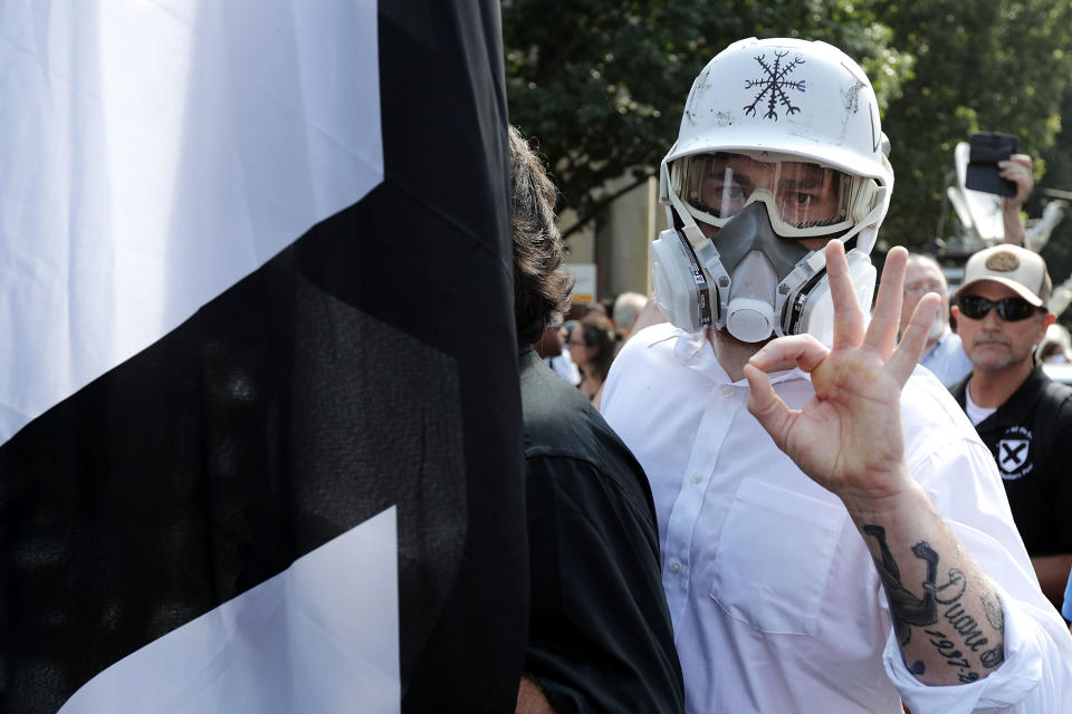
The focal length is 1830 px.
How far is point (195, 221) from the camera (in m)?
1.508
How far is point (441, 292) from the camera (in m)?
1.522
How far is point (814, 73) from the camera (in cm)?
200.0
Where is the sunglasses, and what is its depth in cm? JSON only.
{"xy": [1002, 307], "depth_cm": 321.3}
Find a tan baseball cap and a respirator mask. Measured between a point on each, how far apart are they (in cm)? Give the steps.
Tan baseball cap: pixel (1010, 272), depth ≈ 329.0 cm
Respirator mask: pixel (758, 243), depth ≈ 197.4 cm
Offset in the image plane ≈ 61.2 cm
Depth offset = 329.0 - 197.4 = 131.6 cm
Straight-line distance = sqrt(offset in the image plane^2 + depth offset^2) = sqrt(61.2^2 + 131.6^2) = 145.1 cm
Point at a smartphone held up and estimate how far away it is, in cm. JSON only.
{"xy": [988, 162], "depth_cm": 408.2}
